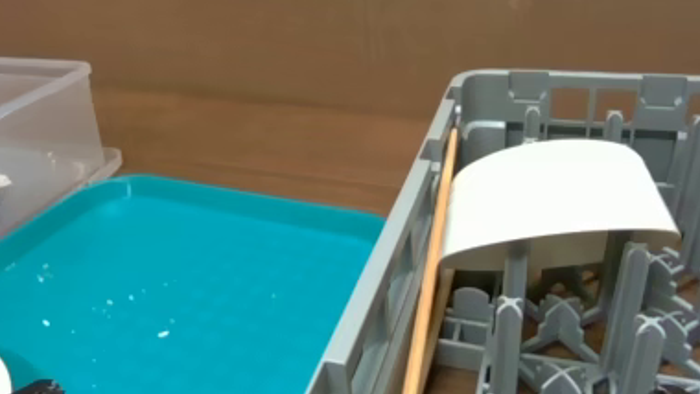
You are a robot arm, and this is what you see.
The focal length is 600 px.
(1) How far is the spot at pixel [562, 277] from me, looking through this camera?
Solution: I'd estimate 36.4 cm.
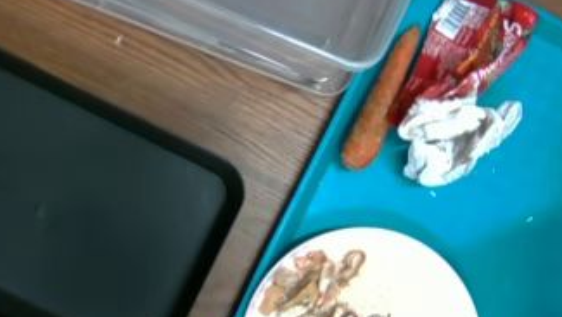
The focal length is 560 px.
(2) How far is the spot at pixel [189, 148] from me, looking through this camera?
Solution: I'd estimate 43.0 cm.
